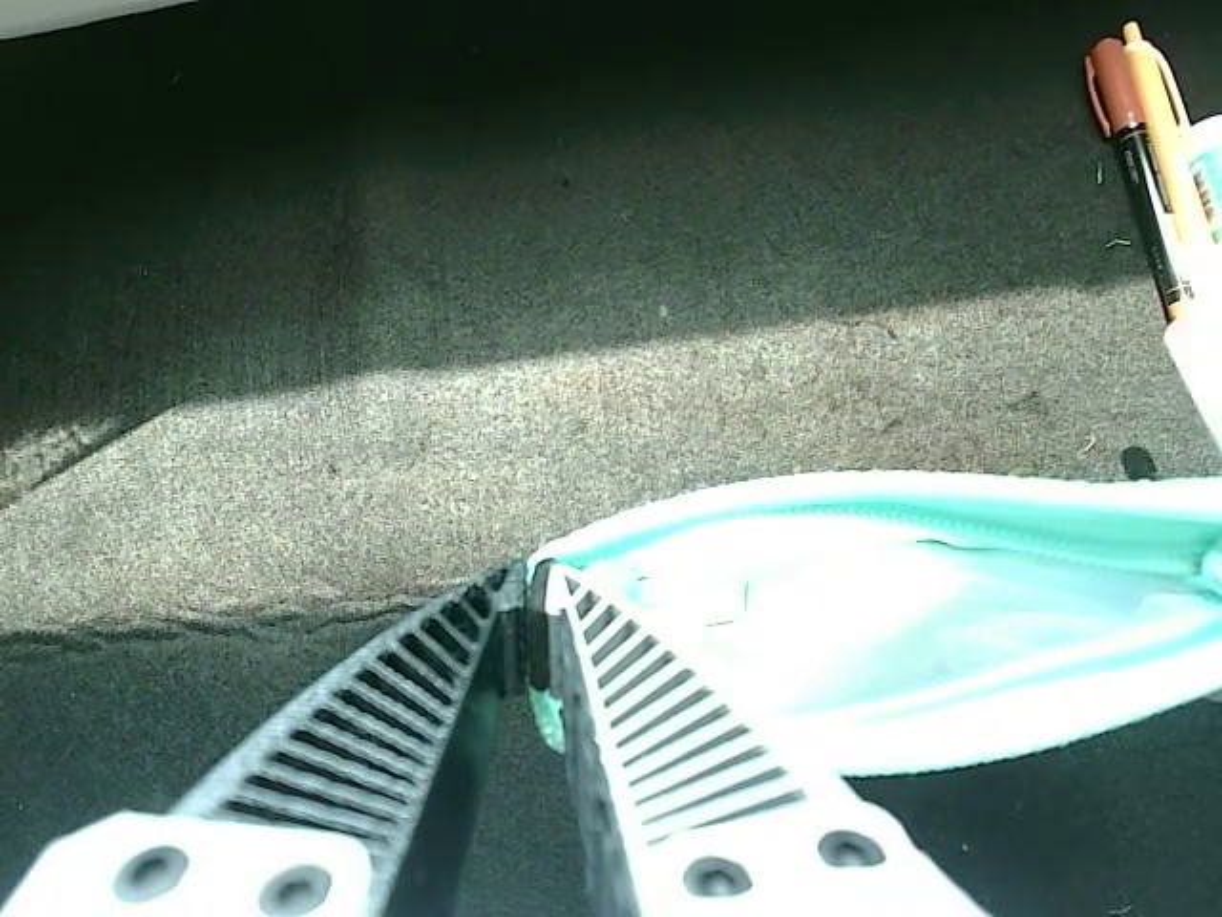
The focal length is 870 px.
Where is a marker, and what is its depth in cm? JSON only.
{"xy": [1110, 81], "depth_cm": 27.0}
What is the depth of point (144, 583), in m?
0.298
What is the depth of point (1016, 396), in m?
0.277
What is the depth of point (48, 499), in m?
0.302
